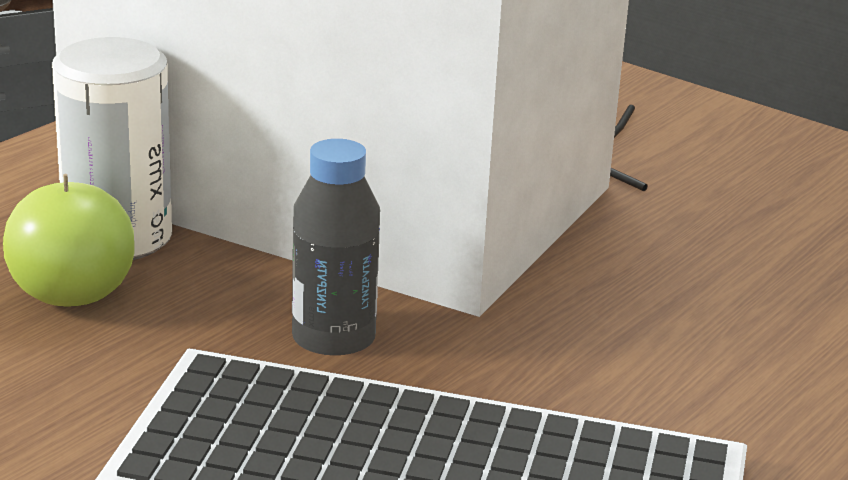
Out of the spot at pixel (128,31) and the spot at pixel (273,384), the one further from the camera is the spot at pixel (128,31).
In the depth comparison of the spot at pixel (544,255) and the bottle at pixel (335,252), the closer one is the bottle at pixel (335,252).
The can at pixel (118,129) sits 97.9 centimetres from the camera.
Relative to the camera, the spot at pixel (219,228) is deeper than the spot at pixel (282,390) by 17.5 centimetres.
Along the camera's viewing axis, the spot at pixel (533,174) is 100.6 centimetres out.
From the viewpoint of this photo, the spot at pixel (86,237) is 93.8 centimetres away.
The Euclidean distance from the can at pixel (118,129) to the bottle at pixel (335,252) measures 16.2 centimetres.
